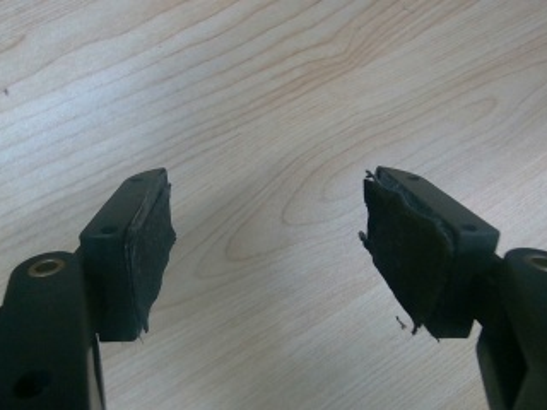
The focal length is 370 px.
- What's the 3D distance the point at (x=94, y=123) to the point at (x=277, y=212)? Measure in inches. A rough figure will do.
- approx. 4 in
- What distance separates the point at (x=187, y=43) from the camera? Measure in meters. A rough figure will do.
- approx. 0.17 m
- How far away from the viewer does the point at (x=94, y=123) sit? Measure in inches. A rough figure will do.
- approx. 6 in
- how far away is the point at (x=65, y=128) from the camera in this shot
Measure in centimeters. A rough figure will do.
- approx. 16 cm
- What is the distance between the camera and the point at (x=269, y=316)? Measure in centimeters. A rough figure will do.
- approx. 16 cm
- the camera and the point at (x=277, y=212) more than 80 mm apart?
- yes
